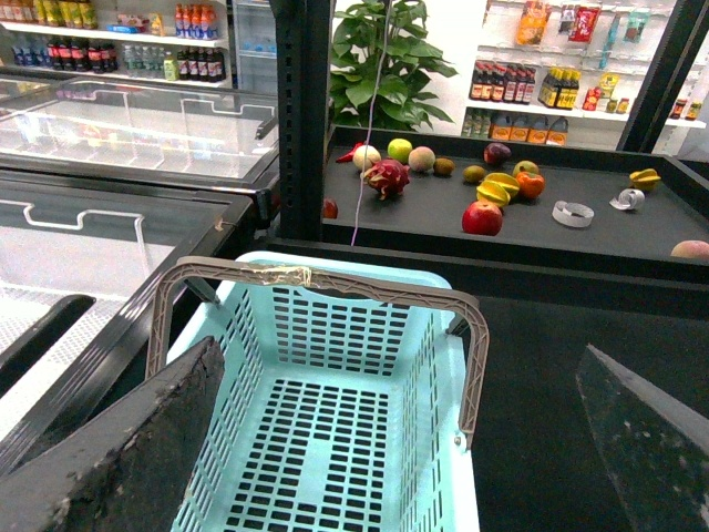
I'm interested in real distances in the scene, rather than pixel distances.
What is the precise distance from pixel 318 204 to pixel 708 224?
3.783 feet

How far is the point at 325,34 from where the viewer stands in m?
0.71

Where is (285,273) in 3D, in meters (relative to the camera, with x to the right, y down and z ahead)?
(-0.057, 0.001, 0.367)

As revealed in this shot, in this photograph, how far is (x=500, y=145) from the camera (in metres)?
1.51

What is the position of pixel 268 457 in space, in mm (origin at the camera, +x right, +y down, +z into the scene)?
(-110, 238, 565)

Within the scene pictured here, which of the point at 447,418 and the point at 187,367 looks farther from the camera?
the point at 447,418

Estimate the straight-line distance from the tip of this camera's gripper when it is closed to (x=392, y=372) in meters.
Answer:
0.59

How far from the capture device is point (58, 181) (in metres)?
0.87

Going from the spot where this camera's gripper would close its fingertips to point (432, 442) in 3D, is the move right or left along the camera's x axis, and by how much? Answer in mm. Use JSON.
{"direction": "right", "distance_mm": 69}

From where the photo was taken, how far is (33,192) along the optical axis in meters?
0.85

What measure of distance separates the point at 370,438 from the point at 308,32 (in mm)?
625

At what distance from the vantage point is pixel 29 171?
2.856 ft

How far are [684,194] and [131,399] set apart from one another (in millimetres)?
1739

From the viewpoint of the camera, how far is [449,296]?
0.36 m

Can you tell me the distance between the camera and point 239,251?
2.583ft

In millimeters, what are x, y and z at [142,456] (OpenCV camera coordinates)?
(-35, 31, 73)

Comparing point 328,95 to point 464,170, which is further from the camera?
point 464,170

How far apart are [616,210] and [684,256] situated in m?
0.30

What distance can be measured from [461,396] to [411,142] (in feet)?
4.20

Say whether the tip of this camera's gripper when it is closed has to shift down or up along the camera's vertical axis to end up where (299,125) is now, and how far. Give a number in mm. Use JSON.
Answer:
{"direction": "up", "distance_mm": 276}

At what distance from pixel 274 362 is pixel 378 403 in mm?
173

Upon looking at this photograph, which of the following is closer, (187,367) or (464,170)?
(187,367)

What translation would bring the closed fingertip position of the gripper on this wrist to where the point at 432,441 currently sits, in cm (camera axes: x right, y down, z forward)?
(6.9, 14.8, 33.7)

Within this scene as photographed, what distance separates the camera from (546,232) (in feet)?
3.77

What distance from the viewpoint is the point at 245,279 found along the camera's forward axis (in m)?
0.37

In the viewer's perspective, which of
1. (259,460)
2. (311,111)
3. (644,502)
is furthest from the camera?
(311,111)

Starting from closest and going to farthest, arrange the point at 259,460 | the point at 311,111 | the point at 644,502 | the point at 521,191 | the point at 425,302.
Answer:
the point at 644,502 < the point at 425,302 < the point at 259,460 < the point at 311,111 < the point at 521,191
